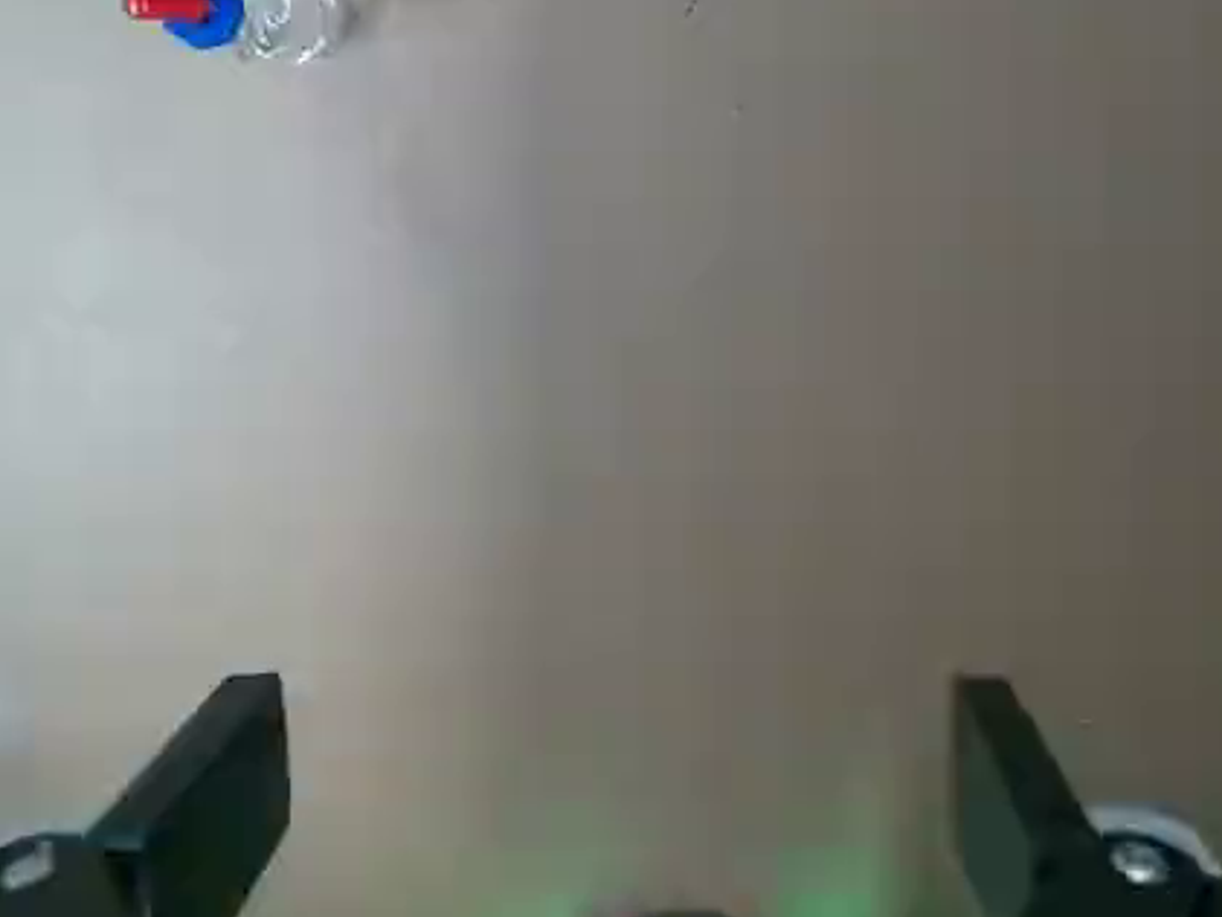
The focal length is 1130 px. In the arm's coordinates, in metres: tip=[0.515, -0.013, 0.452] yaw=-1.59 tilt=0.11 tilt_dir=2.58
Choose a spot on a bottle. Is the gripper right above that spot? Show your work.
Bottle: pixel (268, 1)
Where the gripper would land: (721, 224)
Offset right in the image ≈ -0.202 m
Offset up in the image ≈ 0.113 m
Image right, in the arm's axes = (cos(yaw), sin(yaw)) = (cos(-1.59), sin(-1.59)) = (-0.019, -1.000)
Image up, in the arm's axes = (-sin(yaw), cos(yaw)) = (1.000, -0.019)
Move = offset right · image right + offset up · image up = -0.202 · (-0.019, -1.000) + 0.113 · (1.000, -0.019) = (0.117, 0.200) m
Target = tip + move = (0.515, -0.013) + (0.117, 0.200) = (0.632, 0.187) m
Distance to move = √(0.117² + 0.200²) = 0.232 m
Lined up (within 0.02 m)? 0.232 ≥ 0.02, so no
